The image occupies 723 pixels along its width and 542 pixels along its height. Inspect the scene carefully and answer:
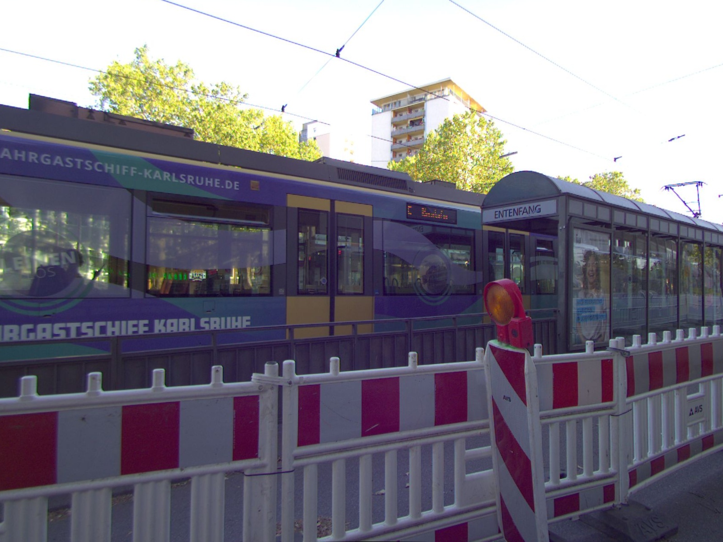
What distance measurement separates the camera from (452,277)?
8392mm

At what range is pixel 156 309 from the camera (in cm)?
556

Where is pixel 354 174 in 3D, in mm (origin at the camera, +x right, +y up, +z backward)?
(-117, 1556, -7488)

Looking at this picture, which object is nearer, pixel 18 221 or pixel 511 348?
pixel 18 221

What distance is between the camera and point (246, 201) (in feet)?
20.4

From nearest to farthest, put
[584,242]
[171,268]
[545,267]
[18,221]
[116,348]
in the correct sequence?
[18,221] → [116,348] → [171,268] → [584,242] → [545,267]

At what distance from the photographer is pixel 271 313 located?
6.36 metres

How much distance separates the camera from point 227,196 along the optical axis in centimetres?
605

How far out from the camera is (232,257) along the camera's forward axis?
6.10 m

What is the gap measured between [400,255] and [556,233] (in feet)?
8.29

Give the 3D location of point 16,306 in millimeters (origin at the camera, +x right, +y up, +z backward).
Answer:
(-3621, -357, -4802)

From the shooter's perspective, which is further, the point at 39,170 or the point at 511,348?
the point at 511,348

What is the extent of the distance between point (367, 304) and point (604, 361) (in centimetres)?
406

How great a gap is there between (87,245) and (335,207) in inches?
131

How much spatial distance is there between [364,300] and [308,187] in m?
1.94

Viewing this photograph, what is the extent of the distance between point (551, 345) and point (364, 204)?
3558 mm

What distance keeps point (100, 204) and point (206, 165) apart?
133 centimetres

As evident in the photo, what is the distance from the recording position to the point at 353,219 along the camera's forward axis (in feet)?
23.6

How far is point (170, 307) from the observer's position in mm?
5629

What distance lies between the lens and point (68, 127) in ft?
17.3

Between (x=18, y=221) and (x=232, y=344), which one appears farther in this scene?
(x=232, y=344)

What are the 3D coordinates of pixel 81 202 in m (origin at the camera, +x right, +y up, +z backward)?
(-3.17, 0.75, -5.15)

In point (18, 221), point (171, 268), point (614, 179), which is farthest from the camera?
point (614, 179)
